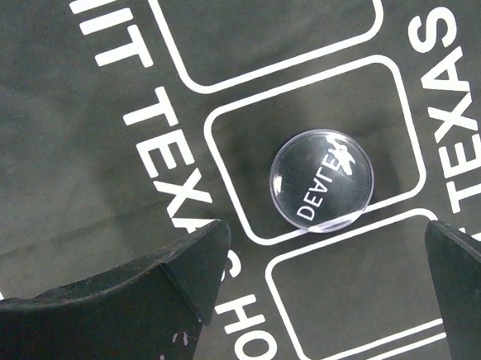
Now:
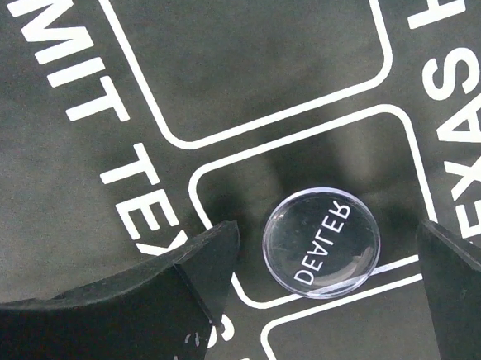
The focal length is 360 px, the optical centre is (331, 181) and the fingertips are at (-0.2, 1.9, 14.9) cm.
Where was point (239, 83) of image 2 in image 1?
[251, 34]
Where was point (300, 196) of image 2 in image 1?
[303, 137]
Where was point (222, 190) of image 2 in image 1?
[234, 130]
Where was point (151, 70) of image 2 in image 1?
[174, 21]
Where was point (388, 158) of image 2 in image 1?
[380, 103]
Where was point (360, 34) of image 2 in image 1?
out of view
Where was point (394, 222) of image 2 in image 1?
[385, 161]
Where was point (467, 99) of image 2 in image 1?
[446, 52]
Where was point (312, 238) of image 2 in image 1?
[314, 175]
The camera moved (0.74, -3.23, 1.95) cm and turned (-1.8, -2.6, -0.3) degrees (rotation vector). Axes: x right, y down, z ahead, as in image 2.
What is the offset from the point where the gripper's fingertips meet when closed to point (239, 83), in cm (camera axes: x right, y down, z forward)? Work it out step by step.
Match in image 1: (251, 34)
Lens distortion: small
Without the rotation = (251, 34) rotated by (1.8, 2.6, 0.3) degrees = (268, 22)
Disparity in y = 22 - 83 = -61 px
Pixels from centre = 22 - 181 = -159 px
Depth = (focal length × move down - pixels from centre × move ahead) / disparity = (360 × (-3.23) - (-159) × 1.95) / (-61) = (-1162.8 - (-310.05)) / (-61) = -852.75 / (-61) = 14.0 cm
Right of the camera = (x - centre x) × depth / focal length = (239 - 331) × 14.0 / 360 = -3.6 cm
Down from the camera = (y - centre y) × depth / focal length = (83 - 181) × 14.0 / 360 = -3.8 cm
Offset = (right, down, depth) - fingertips = (-3.6, -3.8, 14.0) - (-0.2, 1.9, 14.9) = (-3.4, -5.7, -0.9) cm
Would closing now pinch that exact spot? no
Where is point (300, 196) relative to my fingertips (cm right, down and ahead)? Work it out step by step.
Match in image 1: (303, 137)
Lens distortion: small
Without the rotation = (303, 137) rotated by (1.8, 2.6, 0.3) degrees = (320, 125)
Disparity in y = 125 - 196 = -71 px
Pixels from centre = 125 - 181 = -56 px
Depth = (focal length × move down - pixels from centre × move ahead) / disparity = (360 × (-3.23) - (-56) × 1.95) / (-71) = (-1162.8 - (-109.2)) / (-71) = -1053.6 / (-71) = 14.8 cm
Right of the camera = (x - centre x) × depth / focal length = (300 - 331) × 14.8 / 360 = -1.3 cm
Down from the camera = (y - centre y) × depth / focal length = (196 - 181) × 14.8 / 360 = 0.6 cm
Offset = (right, down, depth) - fingertips = (-1.3, 0.6, 14.8) - (-0.2, 1.9, 14.9) = (-1.1, -1.3, -0.1) cm
Would closing now pinch that exact spot? maybe
